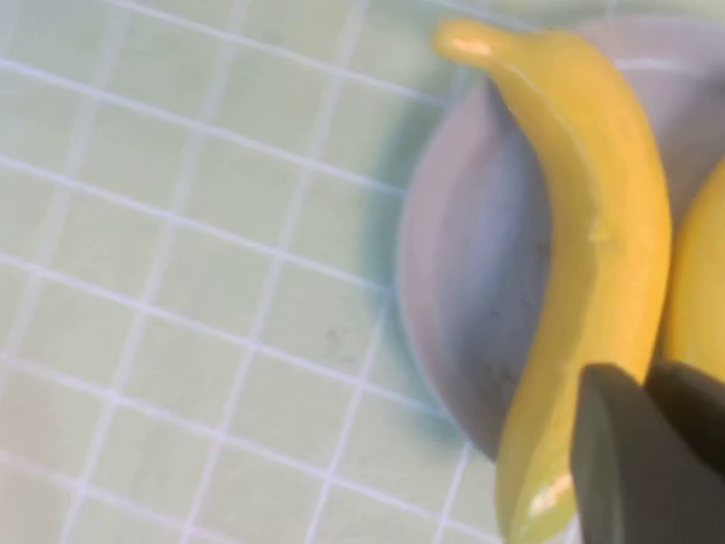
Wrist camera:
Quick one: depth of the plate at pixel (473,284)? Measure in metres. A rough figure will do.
Around 0.31 metres
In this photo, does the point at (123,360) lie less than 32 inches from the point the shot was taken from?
Yes
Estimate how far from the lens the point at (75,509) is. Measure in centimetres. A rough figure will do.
Around 32 centimetres
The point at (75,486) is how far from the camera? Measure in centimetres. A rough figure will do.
Around 32 centimetres
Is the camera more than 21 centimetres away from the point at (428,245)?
Yes
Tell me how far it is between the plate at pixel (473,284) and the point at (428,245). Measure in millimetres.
Around 27 millimetres
